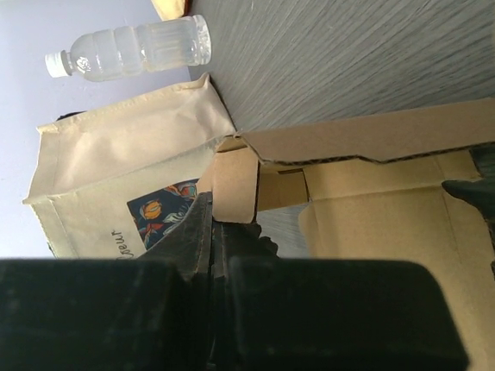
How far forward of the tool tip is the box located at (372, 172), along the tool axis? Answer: 2.2 cm
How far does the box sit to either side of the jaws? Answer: right 7.9 cm
